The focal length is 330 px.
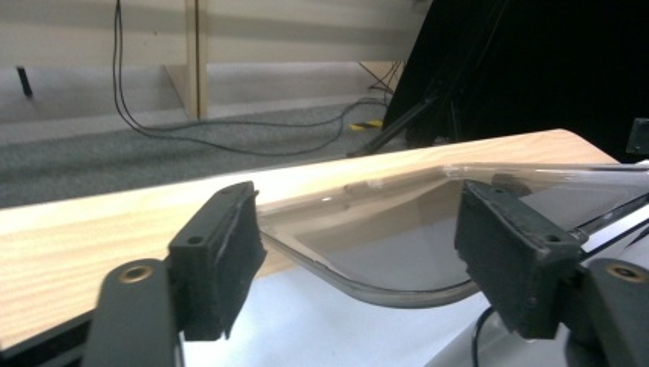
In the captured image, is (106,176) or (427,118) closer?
(106,176)

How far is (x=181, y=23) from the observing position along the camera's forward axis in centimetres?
107.1

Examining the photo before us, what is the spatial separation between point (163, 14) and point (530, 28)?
48.31 inches

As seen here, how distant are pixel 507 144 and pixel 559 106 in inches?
36.97

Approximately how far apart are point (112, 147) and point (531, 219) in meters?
1.327

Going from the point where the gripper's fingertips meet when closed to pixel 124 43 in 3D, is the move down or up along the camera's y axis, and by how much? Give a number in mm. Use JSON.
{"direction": "up", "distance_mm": 443}

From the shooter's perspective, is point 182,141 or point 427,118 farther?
point 427,118

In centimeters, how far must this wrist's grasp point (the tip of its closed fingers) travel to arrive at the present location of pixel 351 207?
15.7

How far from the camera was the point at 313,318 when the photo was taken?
17.0 centimetres

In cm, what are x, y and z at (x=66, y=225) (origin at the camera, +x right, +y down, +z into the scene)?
(-15.7, 2.5, 20.0)

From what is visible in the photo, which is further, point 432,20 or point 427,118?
point 427,118

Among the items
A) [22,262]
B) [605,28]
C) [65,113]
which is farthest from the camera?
[65,113]

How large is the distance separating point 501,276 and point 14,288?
22.2cm

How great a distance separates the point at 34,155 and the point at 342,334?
1.290 m

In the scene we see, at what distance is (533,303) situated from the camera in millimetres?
70

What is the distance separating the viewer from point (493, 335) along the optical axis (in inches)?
7.43

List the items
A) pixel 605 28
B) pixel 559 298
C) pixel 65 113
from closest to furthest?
1. pixel 559 298
2. pixel 605 28
3. pixel 65 113

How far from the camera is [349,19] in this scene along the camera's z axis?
1359 mm

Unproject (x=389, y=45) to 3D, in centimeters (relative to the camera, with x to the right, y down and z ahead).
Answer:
(30.3, -65.5, 156.0)

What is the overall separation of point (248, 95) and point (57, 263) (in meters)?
1.485

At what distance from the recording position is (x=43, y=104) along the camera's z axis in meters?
1.203

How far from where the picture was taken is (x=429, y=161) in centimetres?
35.0

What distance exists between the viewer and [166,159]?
1155 millimetres

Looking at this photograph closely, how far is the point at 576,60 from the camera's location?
42.24 inches

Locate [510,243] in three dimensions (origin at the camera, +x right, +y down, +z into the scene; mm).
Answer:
(42, 14, 76)

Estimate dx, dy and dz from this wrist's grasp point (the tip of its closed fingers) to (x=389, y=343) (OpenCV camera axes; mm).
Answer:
(24, 75, 58)

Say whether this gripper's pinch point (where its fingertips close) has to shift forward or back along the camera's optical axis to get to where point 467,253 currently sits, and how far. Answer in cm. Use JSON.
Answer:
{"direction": "back", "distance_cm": 1.9}
